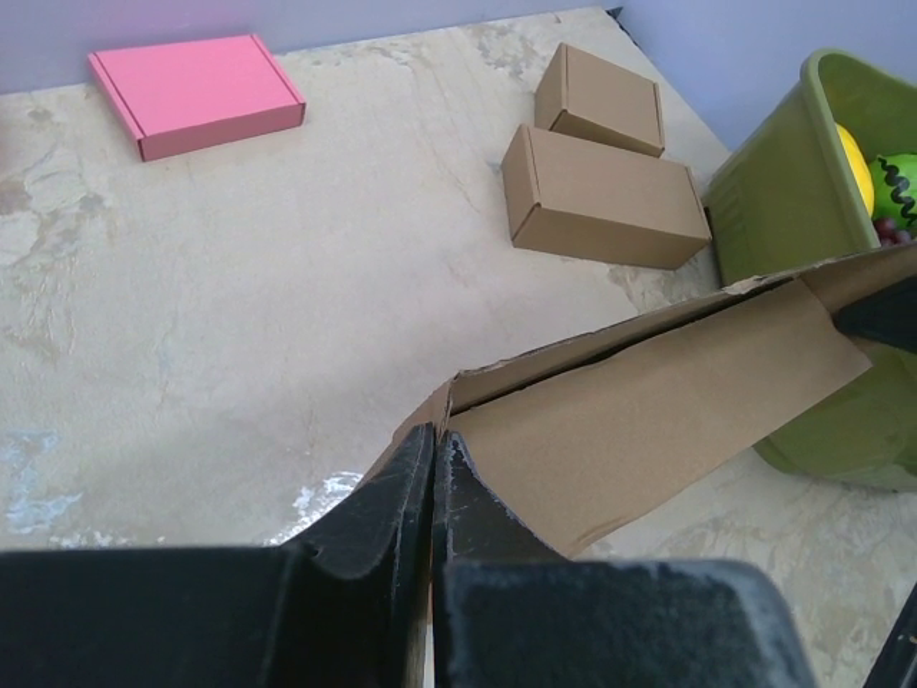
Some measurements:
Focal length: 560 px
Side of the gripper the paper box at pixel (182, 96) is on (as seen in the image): left
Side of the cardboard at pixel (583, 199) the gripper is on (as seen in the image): left
